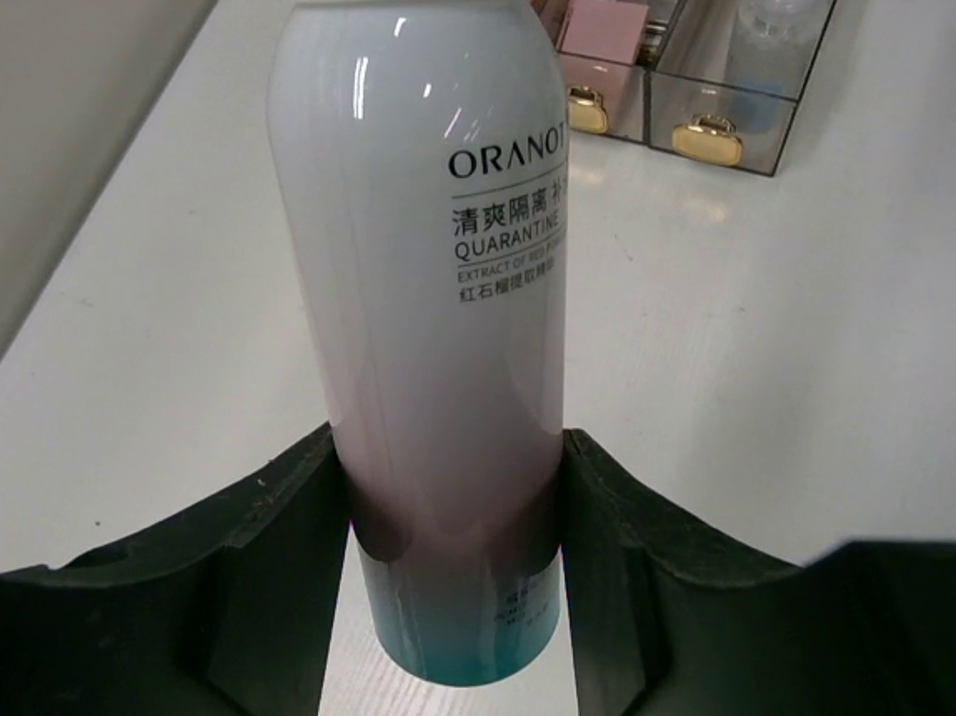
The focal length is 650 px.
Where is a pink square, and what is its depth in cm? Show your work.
Location: (605, 30)
Edges: (567, 22), (641, 35)
Size in the image = √((641 - 567)² + (35 - 22)²) = 75 px
Actual size ≈ 4.8 cm
Distance from the camera = focal length × actual size / size in the image = 650 × 4.8 / 75 = 41.6 cm
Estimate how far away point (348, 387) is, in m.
0.10
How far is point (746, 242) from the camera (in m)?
0.37
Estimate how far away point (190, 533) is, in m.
0.08
